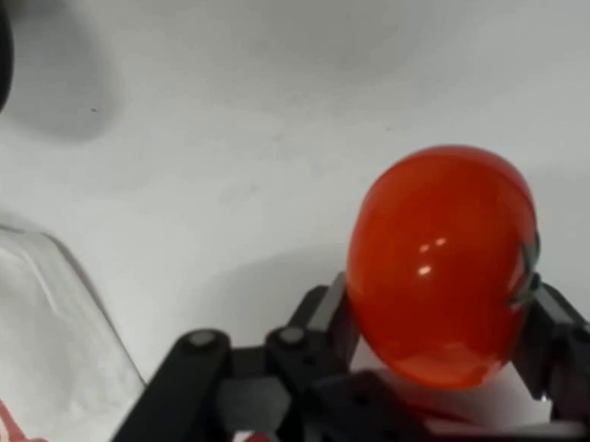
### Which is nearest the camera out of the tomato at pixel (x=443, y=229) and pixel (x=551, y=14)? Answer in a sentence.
The tomato at pixel (x=443, y=229) is closer.

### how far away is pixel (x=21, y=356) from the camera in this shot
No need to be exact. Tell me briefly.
Roughly 303 mm from the viewpoint.

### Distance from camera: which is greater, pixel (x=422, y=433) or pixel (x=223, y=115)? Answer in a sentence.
Pixel (x=223, y=115) is deeper.

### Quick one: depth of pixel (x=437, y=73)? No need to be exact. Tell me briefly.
Maybe 227 mm.

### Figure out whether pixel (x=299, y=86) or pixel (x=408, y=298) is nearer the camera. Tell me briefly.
Closer: pixel (x=408, y=298)

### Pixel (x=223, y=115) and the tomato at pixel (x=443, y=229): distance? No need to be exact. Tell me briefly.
Close to 149 mm.

